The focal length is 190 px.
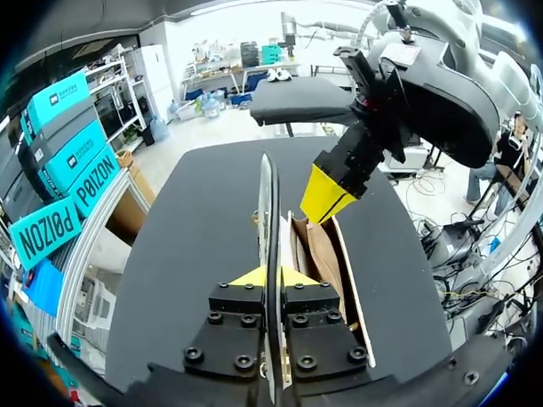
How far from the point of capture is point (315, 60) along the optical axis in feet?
10.743

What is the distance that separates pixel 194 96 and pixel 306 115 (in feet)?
12.838

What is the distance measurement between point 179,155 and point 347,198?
2703 mm

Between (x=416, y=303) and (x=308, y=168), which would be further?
(x=308, y=168)

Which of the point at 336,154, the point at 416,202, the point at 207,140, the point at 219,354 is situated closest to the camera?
the point at 219,354

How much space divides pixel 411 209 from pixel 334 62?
12.402 feet

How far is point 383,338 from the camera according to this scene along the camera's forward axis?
0.705ft

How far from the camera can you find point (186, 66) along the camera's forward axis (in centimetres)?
338.7

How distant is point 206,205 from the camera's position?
474mm

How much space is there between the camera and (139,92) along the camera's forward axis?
2.602 meters

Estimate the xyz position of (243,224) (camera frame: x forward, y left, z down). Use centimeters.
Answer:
(42.0, 6.2, 4.7)

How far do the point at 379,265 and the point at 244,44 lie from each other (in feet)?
15.085

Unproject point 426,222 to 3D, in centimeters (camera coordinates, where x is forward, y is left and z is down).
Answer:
(121.7, -133.6, 17.2)

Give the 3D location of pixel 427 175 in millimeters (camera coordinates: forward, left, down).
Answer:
(1663, -1876, -328)

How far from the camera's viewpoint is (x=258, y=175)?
0.542 m

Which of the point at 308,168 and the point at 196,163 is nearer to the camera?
the point at 308,168

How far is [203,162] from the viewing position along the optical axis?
0.635 metres

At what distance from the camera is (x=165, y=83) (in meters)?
3.131

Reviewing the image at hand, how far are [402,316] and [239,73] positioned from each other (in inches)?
183.79

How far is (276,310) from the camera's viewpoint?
9.1 cm

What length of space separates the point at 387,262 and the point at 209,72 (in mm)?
4765

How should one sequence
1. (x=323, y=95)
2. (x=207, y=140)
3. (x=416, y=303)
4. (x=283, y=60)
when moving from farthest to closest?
(x=283, y=60)
(x=207, y=140)
(x=323, y=95)
(x=416, y=303)

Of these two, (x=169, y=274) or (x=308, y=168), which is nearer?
(x=169, y=274)
